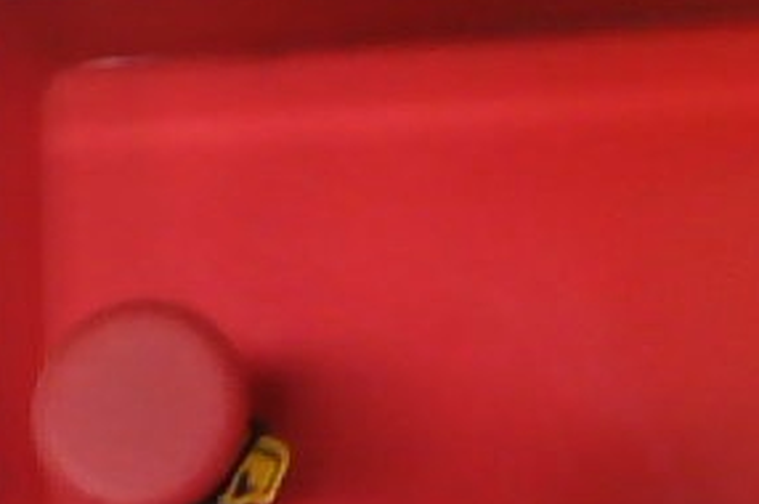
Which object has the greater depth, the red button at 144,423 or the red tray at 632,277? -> red tray
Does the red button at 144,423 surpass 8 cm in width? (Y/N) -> N
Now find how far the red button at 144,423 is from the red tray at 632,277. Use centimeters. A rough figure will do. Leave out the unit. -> 14
